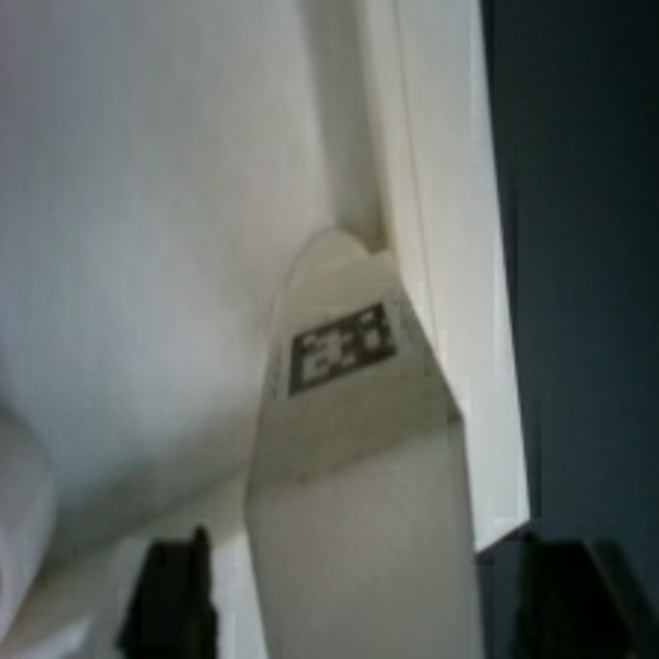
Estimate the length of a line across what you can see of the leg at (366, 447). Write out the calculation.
True span ≈ 3.1 cm
Edge pixels: (252, 457), (463, 439)
Apparent span = √((463 - 252)² + (457 - 439)²) = 212 px
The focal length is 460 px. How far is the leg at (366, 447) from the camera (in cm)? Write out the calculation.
Distance = focal length × true span / apparent span = 460 × 3.1 / 212 = 6.7 cm
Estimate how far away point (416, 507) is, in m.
0.065
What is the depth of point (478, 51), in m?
0.117
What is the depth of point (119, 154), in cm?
14.0
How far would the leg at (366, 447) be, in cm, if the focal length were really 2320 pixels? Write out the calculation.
Distance = focal length × true span / apparent span = 2320 × 3.1 / 212 = 33.9 cm
